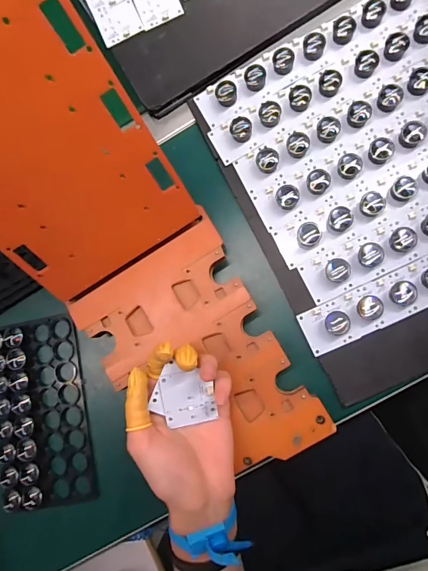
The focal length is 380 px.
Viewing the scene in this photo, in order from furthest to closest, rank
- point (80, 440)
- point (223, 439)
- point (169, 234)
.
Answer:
point (80, 440)
point (169, 234)
point (223, 439)

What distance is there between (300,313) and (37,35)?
1.018 feet

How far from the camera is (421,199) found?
0.373 metres

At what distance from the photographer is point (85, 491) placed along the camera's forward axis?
1.292 ft

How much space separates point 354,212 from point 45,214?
0.290 meters

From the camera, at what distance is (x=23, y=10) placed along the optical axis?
0.238 m

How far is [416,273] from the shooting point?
0.368 metres

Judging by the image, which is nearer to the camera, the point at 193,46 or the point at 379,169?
the point at 379,169

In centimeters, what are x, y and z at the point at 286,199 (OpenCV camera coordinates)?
(7.4, -8.8, 38.7)

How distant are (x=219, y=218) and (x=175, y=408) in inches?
8.17

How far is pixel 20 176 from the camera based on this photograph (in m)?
0.294

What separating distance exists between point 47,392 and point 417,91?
497 mm

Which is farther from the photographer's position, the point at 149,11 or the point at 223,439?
the point at 149,11

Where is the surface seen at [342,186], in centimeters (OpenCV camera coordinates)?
(13.1, -10.1, 38.5)

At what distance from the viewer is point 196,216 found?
0.363 m

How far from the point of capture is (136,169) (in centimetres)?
31.9

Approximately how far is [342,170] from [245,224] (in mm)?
111

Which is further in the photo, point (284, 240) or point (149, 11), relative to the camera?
point (149, 11)

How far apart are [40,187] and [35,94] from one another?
68 mm

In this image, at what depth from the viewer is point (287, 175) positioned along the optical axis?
39.5 centimetres

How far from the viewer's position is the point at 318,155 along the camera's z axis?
39.2 centimetres

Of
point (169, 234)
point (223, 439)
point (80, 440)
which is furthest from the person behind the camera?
point (80, 440)

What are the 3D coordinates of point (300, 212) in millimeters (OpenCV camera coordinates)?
(89, -75, 390)
